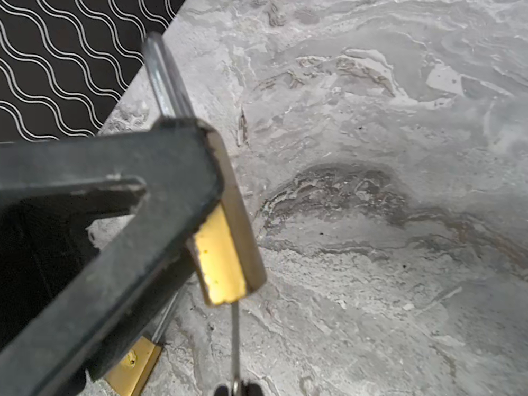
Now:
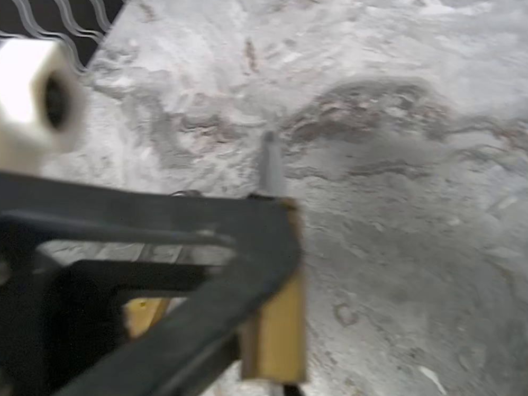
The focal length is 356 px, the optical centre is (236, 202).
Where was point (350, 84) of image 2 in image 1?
[326, 164]
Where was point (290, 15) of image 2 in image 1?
[279, 94]
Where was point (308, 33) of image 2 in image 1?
[293, 112]
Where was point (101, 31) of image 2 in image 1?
[118, 91]
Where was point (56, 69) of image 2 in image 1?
moved
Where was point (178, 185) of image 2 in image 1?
hidden
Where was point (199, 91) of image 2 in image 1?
hidden
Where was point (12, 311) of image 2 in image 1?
on the gripper
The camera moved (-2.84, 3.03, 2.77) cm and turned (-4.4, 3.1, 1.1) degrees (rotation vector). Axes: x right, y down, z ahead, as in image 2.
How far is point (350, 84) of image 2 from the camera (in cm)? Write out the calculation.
Match in image 1: (326, 164)
Lens distortion: small, but non-square pixels can throw off triangulation
Depth ≈ 27.0 cm
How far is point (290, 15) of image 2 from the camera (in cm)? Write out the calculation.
Match in image 1: (279, 94)
Lens distortion: small, but non-square pixels can throw off triangulation
Depth ≈ 33.6 cm
